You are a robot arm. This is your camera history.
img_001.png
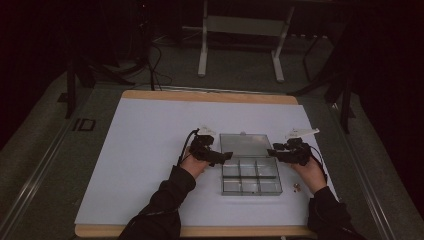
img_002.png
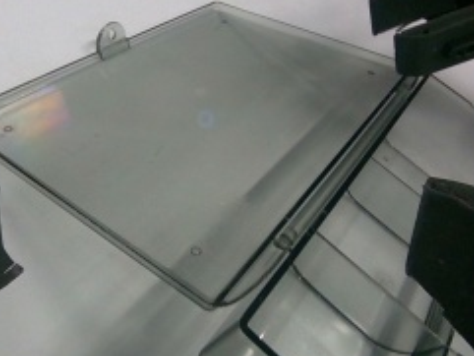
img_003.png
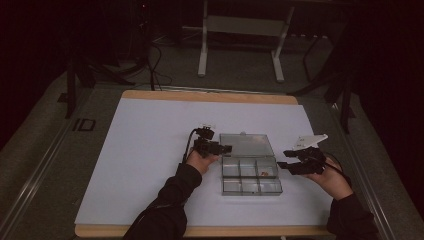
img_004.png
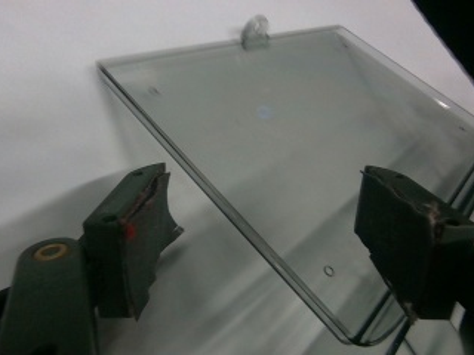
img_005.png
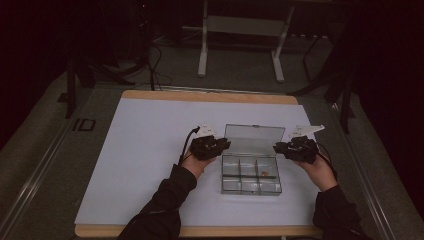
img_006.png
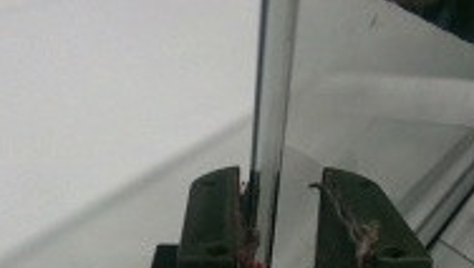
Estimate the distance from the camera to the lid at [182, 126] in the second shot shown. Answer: 0.202 m
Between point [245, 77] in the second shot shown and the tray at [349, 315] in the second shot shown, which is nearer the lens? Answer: The tray at [349, 315] in the second shot shown
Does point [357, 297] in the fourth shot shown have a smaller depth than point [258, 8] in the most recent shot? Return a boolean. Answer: True
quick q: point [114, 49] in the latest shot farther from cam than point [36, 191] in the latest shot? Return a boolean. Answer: True
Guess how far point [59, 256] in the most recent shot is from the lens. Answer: 0.193 m
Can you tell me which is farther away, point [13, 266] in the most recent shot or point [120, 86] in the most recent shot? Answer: Point [120, 86] in the most recent shot
